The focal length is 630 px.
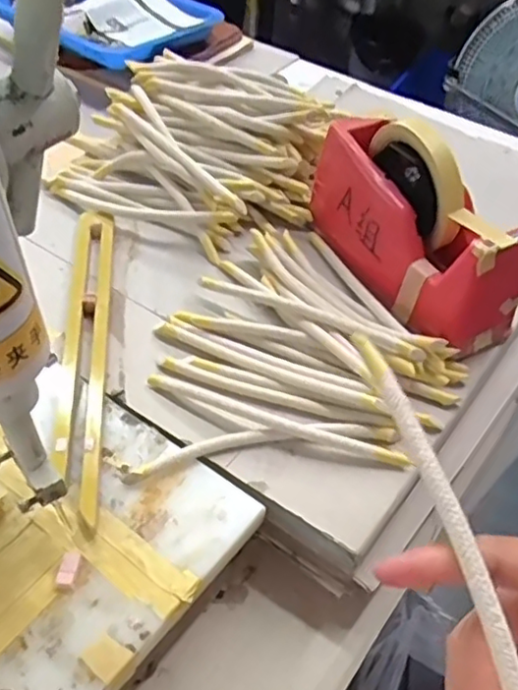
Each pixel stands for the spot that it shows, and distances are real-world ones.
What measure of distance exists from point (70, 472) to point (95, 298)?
159mm

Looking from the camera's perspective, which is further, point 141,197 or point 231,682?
point 141,197

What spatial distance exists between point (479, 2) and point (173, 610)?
278.7 centimetres

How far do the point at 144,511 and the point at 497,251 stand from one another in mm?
288

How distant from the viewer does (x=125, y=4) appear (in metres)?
0.878

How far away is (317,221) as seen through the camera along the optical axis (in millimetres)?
574

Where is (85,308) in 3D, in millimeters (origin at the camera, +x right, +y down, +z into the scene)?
(-135, -27, 492)

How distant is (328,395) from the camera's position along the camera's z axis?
0.436 m

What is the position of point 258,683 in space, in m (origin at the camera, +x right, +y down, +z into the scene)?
(-0.001, 0.212, 0.370)

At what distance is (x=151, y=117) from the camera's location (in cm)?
59.5

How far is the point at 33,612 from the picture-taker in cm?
33.7

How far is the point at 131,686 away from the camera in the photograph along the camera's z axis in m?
0.367

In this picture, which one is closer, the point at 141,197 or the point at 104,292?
the point at 104,292

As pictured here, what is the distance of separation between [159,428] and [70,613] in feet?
0.443

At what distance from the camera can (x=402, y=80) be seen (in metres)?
1.994

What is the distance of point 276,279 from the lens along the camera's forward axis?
51.8cm

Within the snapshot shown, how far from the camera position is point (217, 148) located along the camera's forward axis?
59.0 centimetres

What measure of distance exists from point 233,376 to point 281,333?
51 millimetres

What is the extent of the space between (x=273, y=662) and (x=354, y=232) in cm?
33.0

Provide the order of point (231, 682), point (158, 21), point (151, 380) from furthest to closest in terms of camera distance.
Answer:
point (158, 21), point (151, 380), point (231, 682)

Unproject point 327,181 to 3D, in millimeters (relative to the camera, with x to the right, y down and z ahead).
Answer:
(58, -135, 547)

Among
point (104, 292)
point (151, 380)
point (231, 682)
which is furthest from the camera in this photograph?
point (104, 292)
